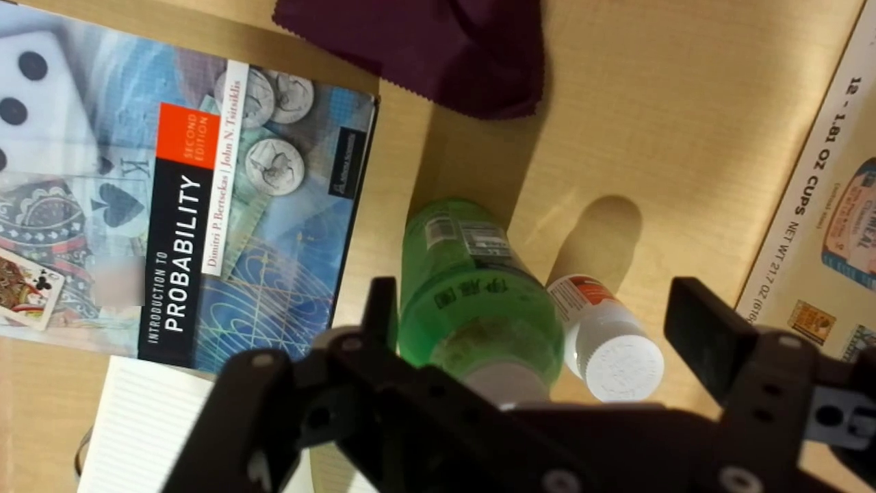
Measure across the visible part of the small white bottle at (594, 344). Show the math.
True span ≈ 4.8 cm
Edges: (568, 367), (631, 312)
Span in the image = sqrt((631 - 568)^2 + (367 - 312)^2) = 84 px
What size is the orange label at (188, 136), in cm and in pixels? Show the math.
True span ≈ 3.2 cm
Edges: (158, 130), (216, 142)
Span in the image = sqrt((216 - 158)^2 + (142 - 130)^2) = 59 px
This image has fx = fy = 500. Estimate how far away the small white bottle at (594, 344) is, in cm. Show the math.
Distance from the camera = focal length * true span / span in the image = 500 * 4.8 / 84 = 28.6 cm
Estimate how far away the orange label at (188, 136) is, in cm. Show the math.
Distance from the camera = focal length * true span / span in the image = 500 * 3.2 / 59 = 27.1 cm
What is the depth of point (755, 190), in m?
0.34
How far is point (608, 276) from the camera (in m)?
0.35
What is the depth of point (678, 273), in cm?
35.7
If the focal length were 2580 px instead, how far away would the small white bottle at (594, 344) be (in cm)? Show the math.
Distance from the camera = focal length * true span / span in the image = 2580 * 4.8 / 84 = 147.4 cm
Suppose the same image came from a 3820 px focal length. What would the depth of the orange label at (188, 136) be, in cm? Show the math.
Distance from the camera = focal length * true span / span in the image = 3820 * 3.2 / 59 = 207.2 cm
